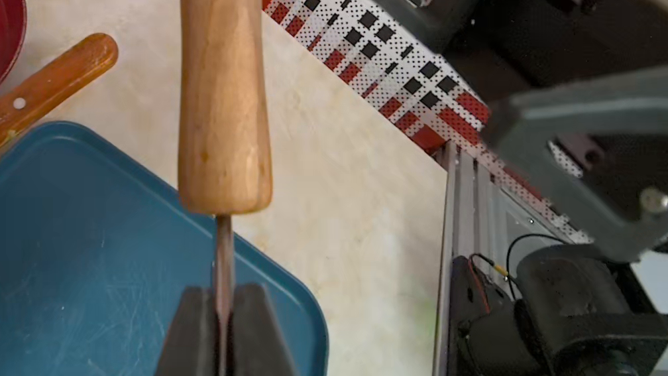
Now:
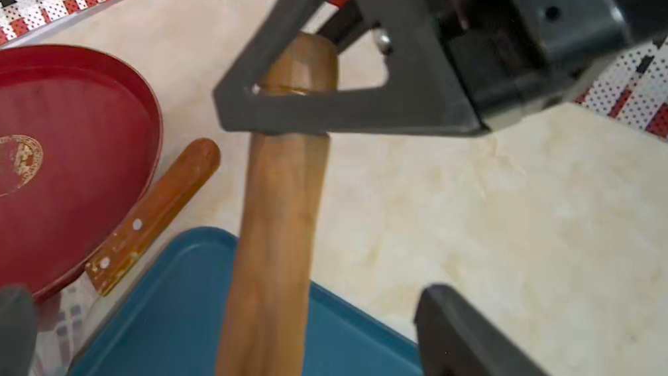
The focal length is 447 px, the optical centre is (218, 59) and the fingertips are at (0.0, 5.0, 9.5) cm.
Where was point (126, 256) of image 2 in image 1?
[1, 133]
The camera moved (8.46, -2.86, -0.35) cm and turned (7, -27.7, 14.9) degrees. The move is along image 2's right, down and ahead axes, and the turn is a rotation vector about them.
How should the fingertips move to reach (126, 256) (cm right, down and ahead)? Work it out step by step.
Same point in image 1: (1, 133)
Lens distortion: small
Without the rotation = (1, 133) rotated by (-7, 27.7, -14.9) degrees = (258, 205)
Disparity in x = 258 − 126 = 132 px
Pixels from centre = 258 − 218 = 40 px
Depth = (focal length × move right − pixels from centre × move ahead) / disparity = (447 × 8.46 − 40 × (-0.35)) / 132 = (3781.62 − (-14)) / 132 = 3795.62 / 132 = 28.8 cm
Right of the camera ≈ -5.9 cm
Down from the camera ≈ 11.9 cm
From the fingertips = (right, down, depth) − fingertips = (-5.9, 11.9, 28.8) − (0.0, 5.0, 9.5) = (-5.9, 6.9, 19.3) cm
Would closing now pinch that exact spot? no
